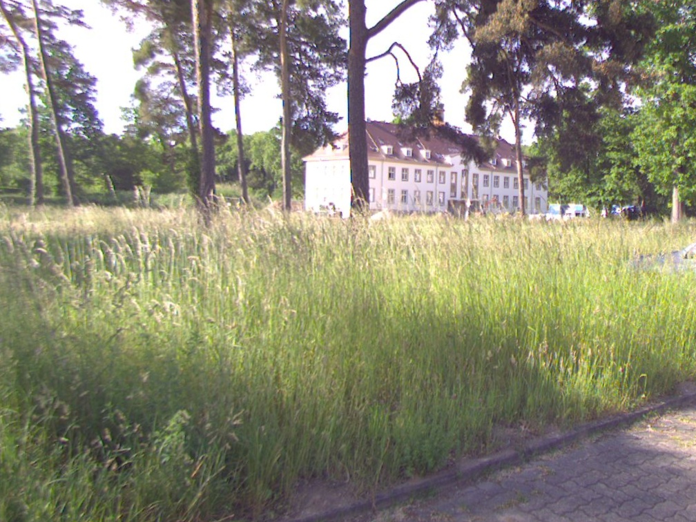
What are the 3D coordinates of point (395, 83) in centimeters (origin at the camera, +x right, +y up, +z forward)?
(103, 370, 1472)

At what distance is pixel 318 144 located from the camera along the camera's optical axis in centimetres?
5445

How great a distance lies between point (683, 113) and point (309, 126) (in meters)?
29.1

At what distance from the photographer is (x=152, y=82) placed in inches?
2144

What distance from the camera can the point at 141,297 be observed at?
4250 mm

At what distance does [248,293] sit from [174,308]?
67cm

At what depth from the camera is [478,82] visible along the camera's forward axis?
15698mm

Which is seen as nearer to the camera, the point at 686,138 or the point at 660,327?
the point at 660,327

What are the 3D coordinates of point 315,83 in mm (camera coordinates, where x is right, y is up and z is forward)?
(-2472, 13526, 54561)

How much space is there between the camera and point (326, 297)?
185 inches

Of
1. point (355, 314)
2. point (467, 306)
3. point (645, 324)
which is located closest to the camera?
point (355, 314)

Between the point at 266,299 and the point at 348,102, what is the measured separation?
10.9m

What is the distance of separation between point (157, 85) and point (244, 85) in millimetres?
7027

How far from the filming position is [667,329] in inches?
222

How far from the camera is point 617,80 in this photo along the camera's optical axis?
33.1 ft

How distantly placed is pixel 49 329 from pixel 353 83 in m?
11.5

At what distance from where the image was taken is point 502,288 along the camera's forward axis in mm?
5346

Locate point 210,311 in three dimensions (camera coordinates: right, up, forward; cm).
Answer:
(-84, -30, 451)

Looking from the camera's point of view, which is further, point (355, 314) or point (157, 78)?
point (157, 78)

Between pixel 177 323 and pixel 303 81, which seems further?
pixel 303 81

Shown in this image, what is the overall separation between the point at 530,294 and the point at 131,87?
51.7m

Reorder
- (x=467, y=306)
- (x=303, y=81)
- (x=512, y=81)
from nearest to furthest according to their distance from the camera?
1. (x=467, y=306)
2. (x=512, y=81)
3. (x=303, y=81)

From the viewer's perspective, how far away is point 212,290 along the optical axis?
4739mm
